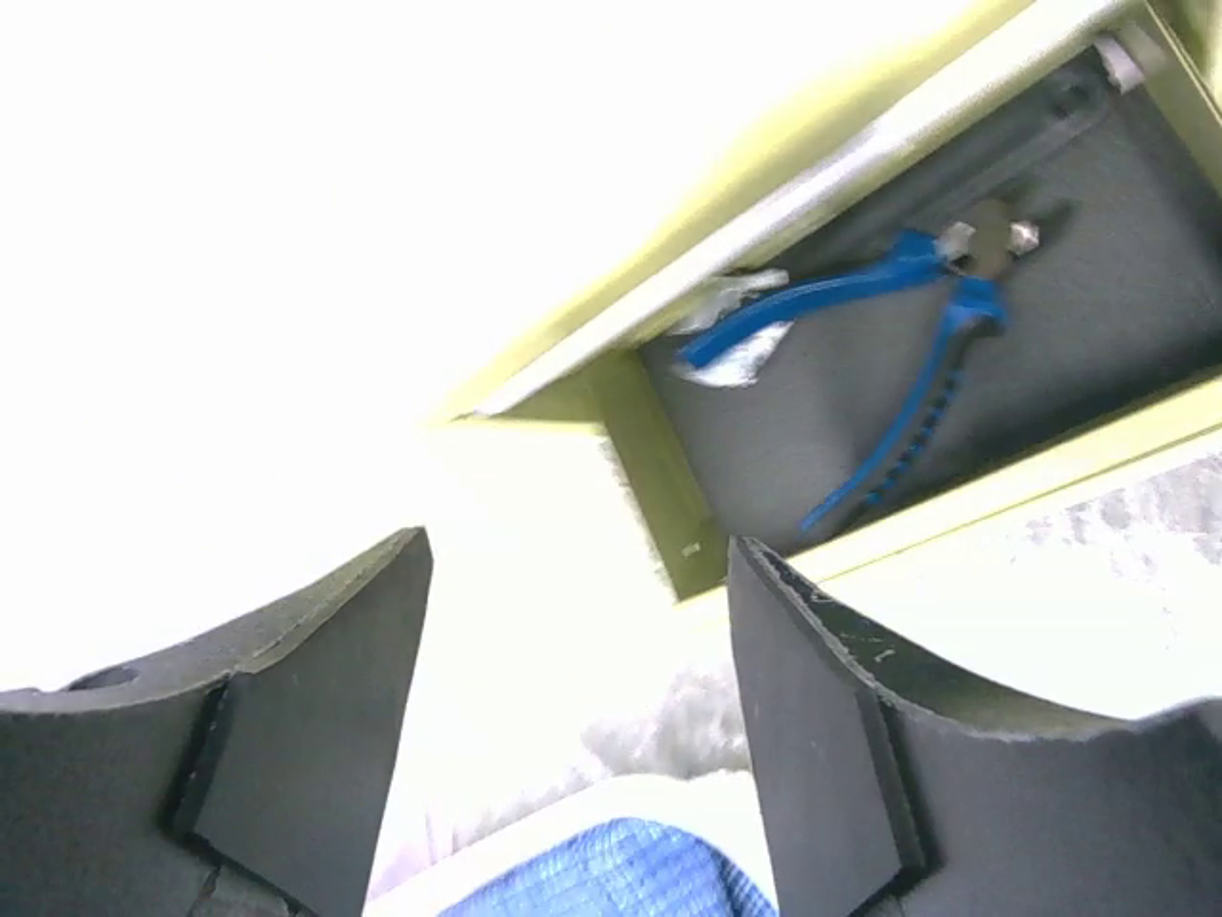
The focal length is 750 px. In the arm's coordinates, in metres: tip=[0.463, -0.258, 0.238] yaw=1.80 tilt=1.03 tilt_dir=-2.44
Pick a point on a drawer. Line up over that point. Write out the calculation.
Drawer: pixel (1100, 373)
Where the gripper would land: (850, 511)
Gap right in the image ~ 0.072 m
Gap up in the image ~ 0.052 m
Image right, in the arm's axes = (cos(yaw), sin(yaw)) = (cos(1.80), sin(1.80)) = (-0.227, 0.974)
Image up, in the arm's axes = (-sin(yaw), cos(yaw)) = (-0.974, -0.227)
Move = gap right * image right + gap up * image up = 0.072 * (-0.227, 0.974) + 0.052 * (-0.974, -0.227) = (-0.067, 0.058) m
New position = tip + move = (0.463, -0.258) + (-0.067, 0.058) = (0.396, -0.200) m
Length of the move = sqrt((-0.067)**2 + 0.058**2) = 0.089 m
Lined up to begin with (within 0.02 m)? 0.089 >= 0.02, so no
